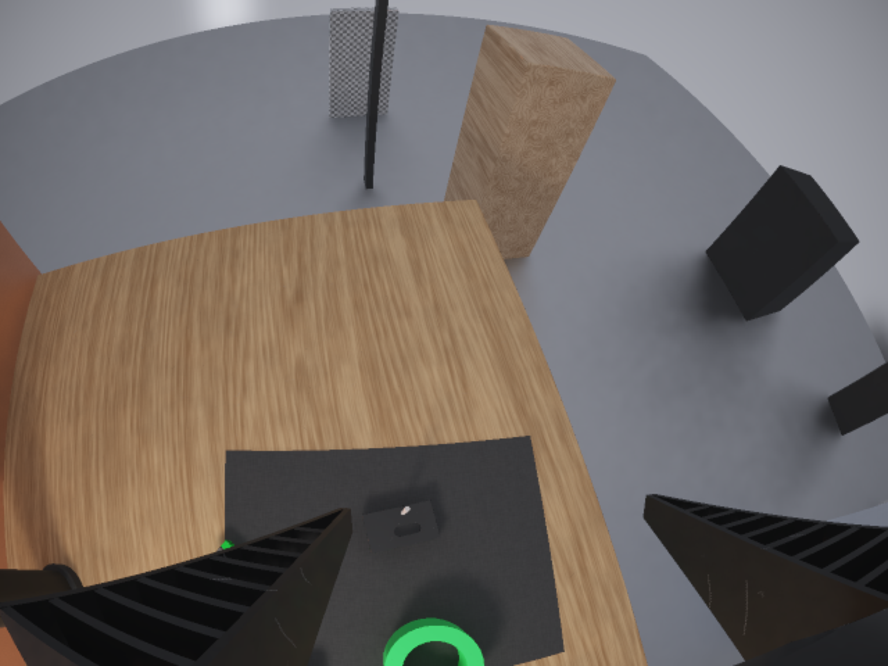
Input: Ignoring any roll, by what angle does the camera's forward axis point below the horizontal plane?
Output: Around 59 degrees
